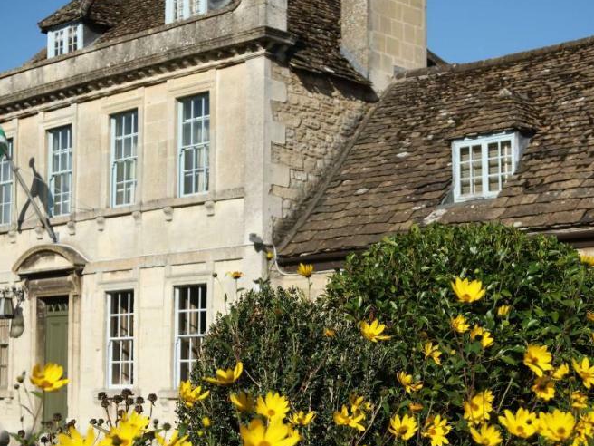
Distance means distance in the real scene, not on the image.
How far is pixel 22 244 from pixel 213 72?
5.83 m

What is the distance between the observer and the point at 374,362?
9.49m

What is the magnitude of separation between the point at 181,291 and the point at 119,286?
1443 millimetres

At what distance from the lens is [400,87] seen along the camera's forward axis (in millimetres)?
19804

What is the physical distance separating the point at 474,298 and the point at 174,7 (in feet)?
53.1

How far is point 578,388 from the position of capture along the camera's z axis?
5.03 m

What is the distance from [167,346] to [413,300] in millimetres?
8451

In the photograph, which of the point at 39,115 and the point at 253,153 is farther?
the point at 39,115

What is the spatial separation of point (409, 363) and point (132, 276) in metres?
10.0

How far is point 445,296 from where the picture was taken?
34.1 feet

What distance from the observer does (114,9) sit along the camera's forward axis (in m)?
22.7

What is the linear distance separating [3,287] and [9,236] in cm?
101

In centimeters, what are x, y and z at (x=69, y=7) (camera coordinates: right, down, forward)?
(-456, -431, 2255)

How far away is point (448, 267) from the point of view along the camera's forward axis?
10.7 m

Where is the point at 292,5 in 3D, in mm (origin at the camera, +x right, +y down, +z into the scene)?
(-86, -3790, 19611)

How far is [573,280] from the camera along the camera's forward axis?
34.1 ft

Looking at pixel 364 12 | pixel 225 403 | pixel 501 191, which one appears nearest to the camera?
pixel 225 403

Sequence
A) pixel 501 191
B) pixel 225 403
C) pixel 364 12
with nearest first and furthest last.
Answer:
pixel 225 403
pixel 501 191
pixel 364 12

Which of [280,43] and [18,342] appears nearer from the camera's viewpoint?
[280,43]

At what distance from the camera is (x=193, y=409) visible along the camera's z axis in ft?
25.8

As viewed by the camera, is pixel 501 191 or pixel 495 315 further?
pixel 501 191

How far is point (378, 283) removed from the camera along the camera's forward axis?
11.1 m

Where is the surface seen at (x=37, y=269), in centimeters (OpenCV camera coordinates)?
(-483, 87, 2092)
